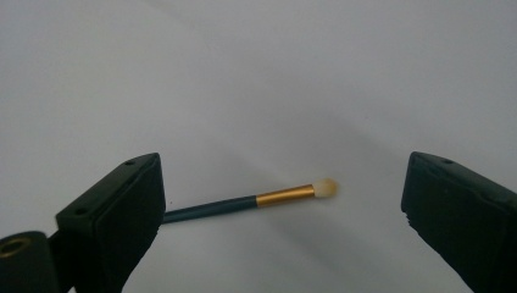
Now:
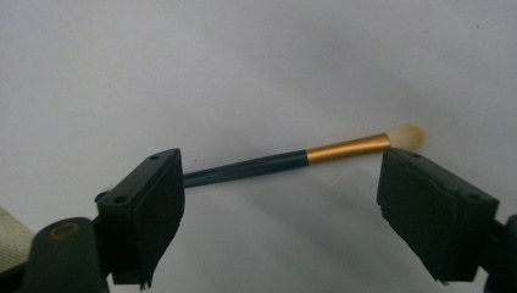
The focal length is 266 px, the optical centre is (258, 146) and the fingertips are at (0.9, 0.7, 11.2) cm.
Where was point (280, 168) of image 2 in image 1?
[236, 209]
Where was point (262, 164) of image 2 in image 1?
[221, 205]
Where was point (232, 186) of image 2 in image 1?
[197, 223]
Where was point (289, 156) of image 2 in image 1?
[242, 200]
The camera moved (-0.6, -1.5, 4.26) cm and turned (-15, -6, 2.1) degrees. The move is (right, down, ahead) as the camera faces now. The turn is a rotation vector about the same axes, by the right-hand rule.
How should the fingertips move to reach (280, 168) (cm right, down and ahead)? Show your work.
In image 1: (236, 209)
Lens distortion: small
Corrected for the turn = (236, 209) rotated by (15, 6, -2.1) degrees = (265, 138)
Parallax in y = 138 - 168 = -30 px
Pixels from centre = 138 - 146 = -8 px
Depth = (focal length * move down - pixels from centre * move ahead) / parallax = (266 * (-1.5) - (-8) * 4.26) / (-30) = (-399 - (-34.08)) / (-30) = -364.92 / (-30) = 12.2 cm
Right of the camera = (x - centre x) * depth / focal length = (280 - 258) * 12.2 / 266 = 1.0 cm
Down from the camera = (y - centre y) * depth / focal length = (168 - 146) * 12.2 / 266 = 1.0 cm
From the fingertips = (right, down, depth) - fingertips = (1.0, 1.0, 12.2) - (0.9, 0.7, 11.2) = (0.1, 0.3, 1.0) cm
Between the fingers? maybe
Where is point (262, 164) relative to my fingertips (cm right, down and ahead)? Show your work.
In image 1: (221, 205)
Lens distortion: small
Corrected for the turn = (221, 205) rotated by (15, 6, -2.1) degrees = (251, 135)
Parallax in y = 135 - 164 = -29 px
Pixels from centre = 135 - 146 = -11 px
Depth = (focal length * move down - pixels from centre * move ahead) / parallax = (266 * (-1.5) - (-11) * 4.26) / (-29) = (-399 - (-46.86)) / (-29) = -352.14 / (-29) = 12.1 cm
Right of the camera = (x - centre x) * depth / focal length = (262 - 258) * 12.1 / 266 = 0.2 cm
Down from the camera = (y - centre y) * depth / focal length = (164 - 146) * 12.1 / 266 = 0.8 cm
From the fingertips = (right, down, depth) - fingertips = (0.2, 0.8, 12.1) - (0.9, 0.7, 11.2) = (-0.7, 0.1, 0.9) cm
Between the fingers? maybe
